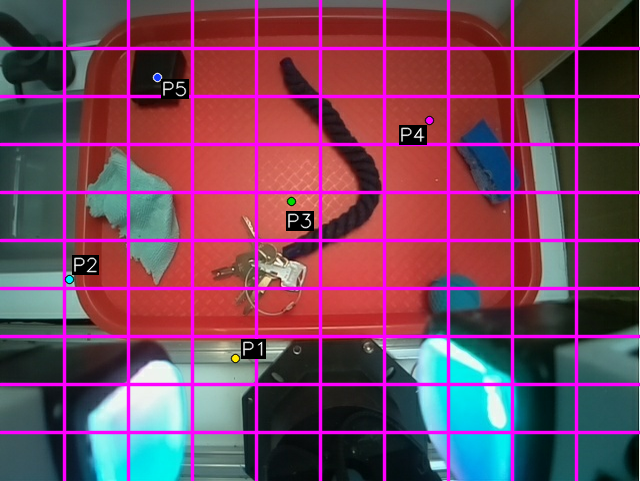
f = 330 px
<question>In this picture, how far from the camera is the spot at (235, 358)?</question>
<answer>approximately 28.4 centimeters</answer>
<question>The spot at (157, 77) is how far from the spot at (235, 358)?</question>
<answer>approximately 25.4 centimeters</answer>
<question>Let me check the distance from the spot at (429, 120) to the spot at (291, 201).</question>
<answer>approximately 14.4 centimeters</answer>
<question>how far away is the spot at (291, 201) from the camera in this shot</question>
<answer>approximately 28.8 centimeters</answer>
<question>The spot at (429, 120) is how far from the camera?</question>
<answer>approximately 29.1 centimeters</answer>
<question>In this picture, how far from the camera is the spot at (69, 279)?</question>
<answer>approximately 29.2 centimeters</answer>
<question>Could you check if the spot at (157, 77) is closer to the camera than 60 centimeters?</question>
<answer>yep</answer>
